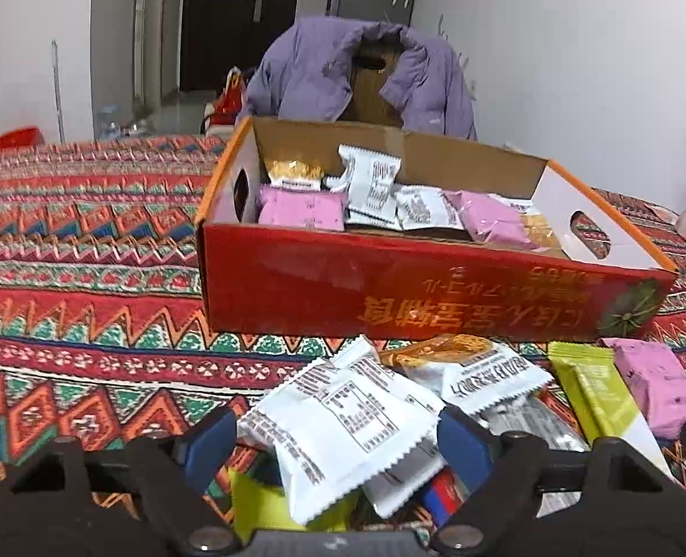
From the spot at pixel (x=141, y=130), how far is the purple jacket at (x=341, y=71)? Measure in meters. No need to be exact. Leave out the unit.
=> 2.07
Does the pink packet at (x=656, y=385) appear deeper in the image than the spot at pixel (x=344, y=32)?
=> No
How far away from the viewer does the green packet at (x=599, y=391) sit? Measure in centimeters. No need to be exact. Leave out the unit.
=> 21
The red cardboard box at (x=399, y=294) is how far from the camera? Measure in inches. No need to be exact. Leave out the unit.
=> 9
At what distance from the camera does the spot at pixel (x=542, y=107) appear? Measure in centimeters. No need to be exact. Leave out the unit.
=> 121
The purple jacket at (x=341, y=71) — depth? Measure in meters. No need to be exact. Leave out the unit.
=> 1.03
